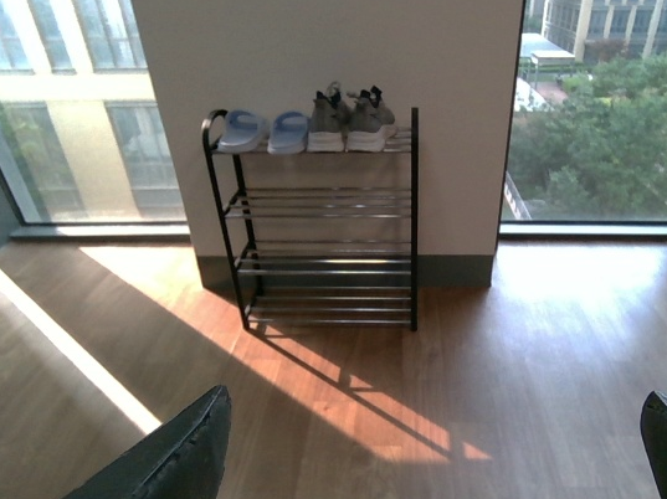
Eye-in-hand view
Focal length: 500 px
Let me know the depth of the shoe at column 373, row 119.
111.5 cm.
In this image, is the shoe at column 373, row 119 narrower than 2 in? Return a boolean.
False
